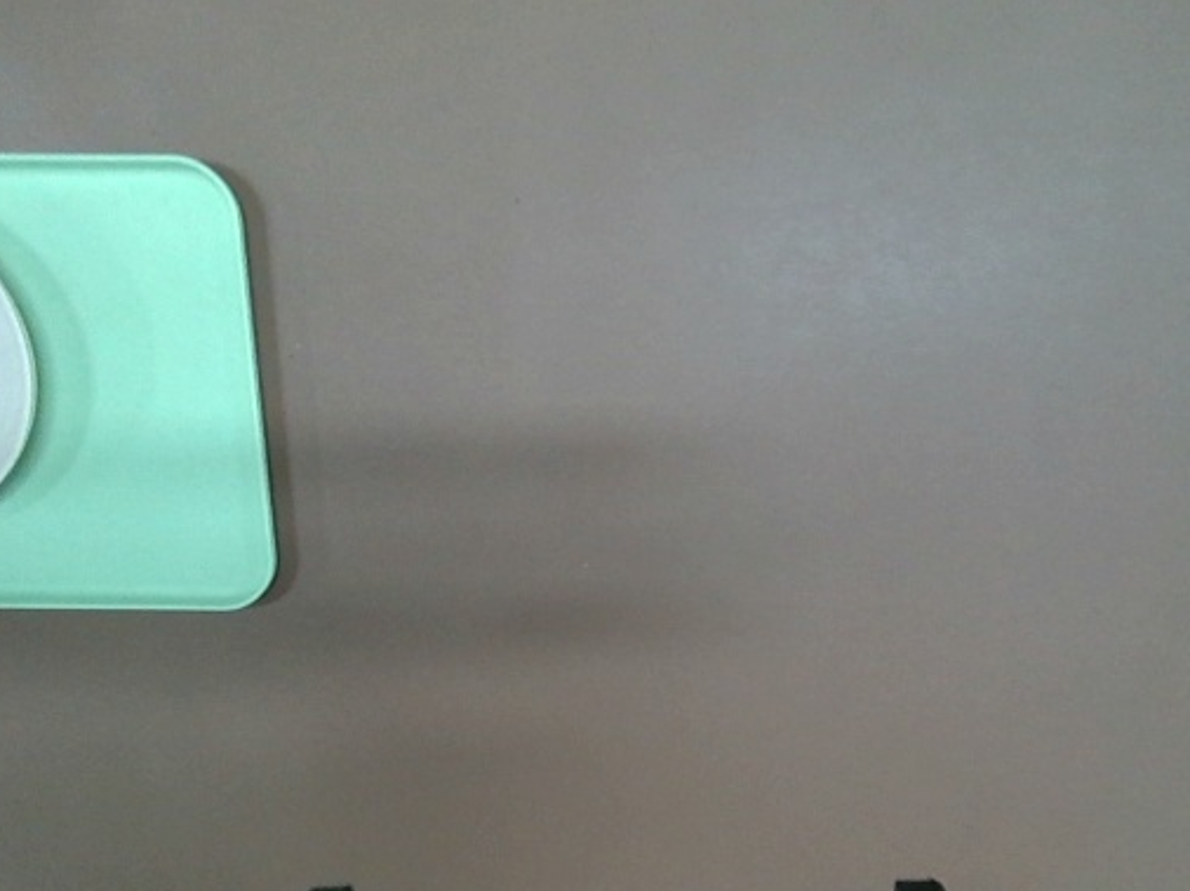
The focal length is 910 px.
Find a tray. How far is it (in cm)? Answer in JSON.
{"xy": [130, 504], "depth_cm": 56.1}
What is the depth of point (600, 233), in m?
0.519
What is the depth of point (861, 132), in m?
0.501
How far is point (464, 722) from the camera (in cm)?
59.6
